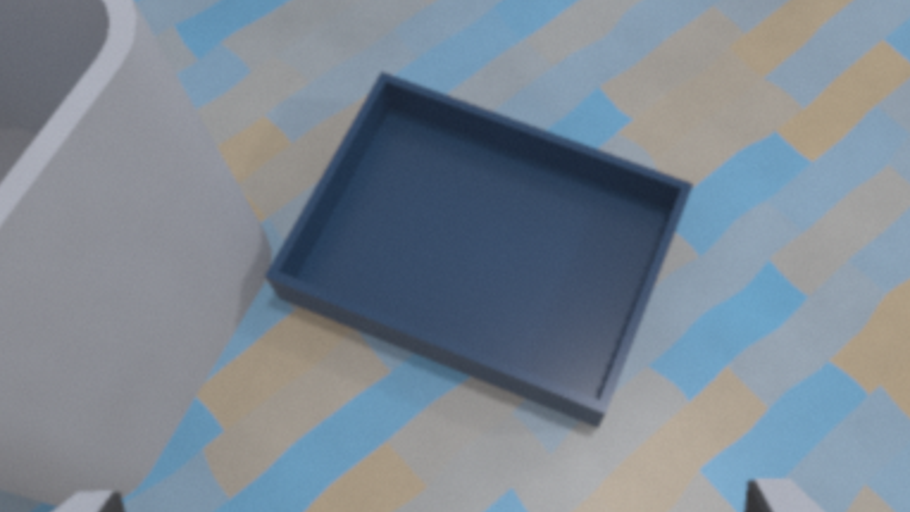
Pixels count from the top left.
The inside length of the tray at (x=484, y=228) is 9.9 cm.
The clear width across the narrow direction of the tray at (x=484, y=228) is 7.1 cm.
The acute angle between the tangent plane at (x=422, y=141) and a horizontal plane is 0 degrees.
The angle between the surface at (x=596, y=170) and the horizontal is 87 degrees.
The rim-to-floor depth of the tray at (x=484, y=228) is 1.4 cm.
